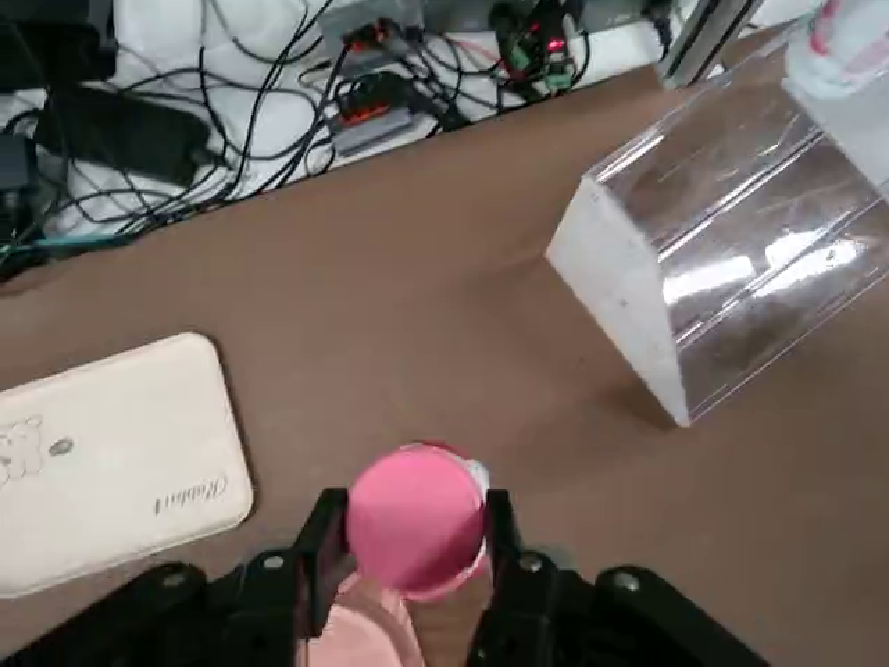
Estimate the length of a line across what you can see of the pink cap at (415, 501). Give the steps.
True span ≈ 3.8 cm
Opposite edges: (415, 448), (415, 599)
Apparent span = 599 - 448 = 151 px
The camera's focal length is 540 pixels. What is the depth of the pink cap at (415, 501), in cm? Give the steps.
Depth = focal length · true span / apparent span = 540 · 3.8 / 151 = 13.6 cm
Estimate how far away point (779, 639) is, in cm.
54.9
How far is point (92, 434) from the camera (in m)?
0.601
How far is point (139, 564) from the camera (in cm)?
58.4
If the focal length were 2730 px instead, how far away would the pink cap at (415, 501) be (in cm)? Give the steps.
Depth = focal length · true span / apparent span = 2730 · 3.8 / 151 = 68.7 cm
